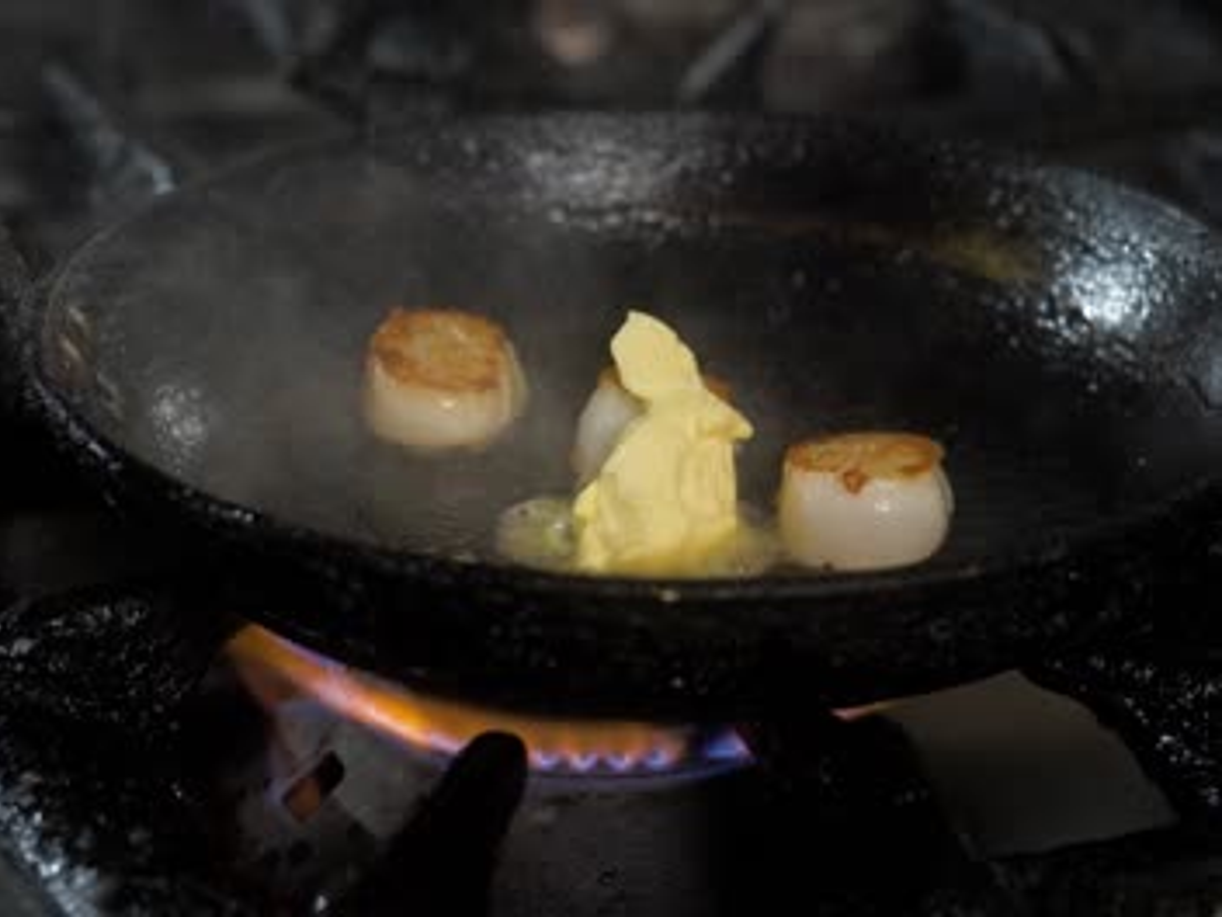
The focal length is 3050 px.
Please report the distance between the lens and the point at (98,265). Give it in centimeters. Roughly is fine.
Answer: Its depth is about 72 centimeters.
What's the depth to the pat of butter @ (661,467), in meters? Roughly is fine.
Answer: Roughly 0.66 meters from the viewpoint.
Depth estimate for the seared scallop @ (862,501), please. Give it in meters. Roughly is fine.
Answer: Estimated at 0.67 meters.
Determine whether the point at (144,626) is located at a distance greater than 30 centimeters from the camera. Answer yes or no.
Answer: yes
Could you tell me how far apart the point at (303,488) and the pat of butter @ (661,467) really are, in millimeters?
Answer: I get 99 millimeters.
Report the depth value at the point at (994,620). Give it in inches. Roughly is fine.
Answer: Roughly 23 inches.
